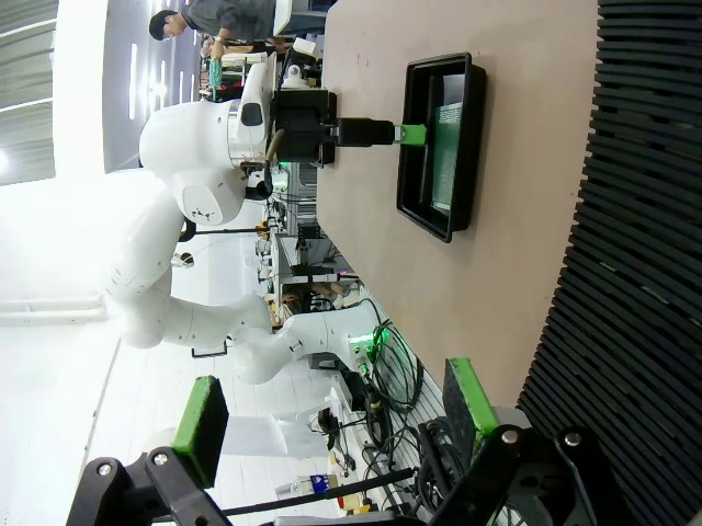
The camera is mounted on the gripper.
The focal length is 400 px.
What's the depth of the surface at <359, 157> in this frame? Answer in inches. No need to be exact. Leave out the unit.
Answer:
29
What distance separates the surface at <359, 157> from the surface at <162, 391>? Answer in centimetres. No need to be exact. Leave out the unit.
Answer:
324
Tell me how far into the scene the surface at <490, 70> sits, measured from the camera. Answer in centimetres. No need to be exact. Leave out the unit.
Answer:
34
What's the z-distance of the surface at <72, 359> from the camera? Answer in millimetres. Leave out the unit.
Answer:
3342
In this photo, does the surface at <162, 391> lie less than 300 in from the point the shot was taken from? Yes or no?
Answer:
Yes.
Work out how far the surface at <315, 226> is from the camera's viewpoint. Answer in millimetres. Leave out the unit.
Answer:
2868
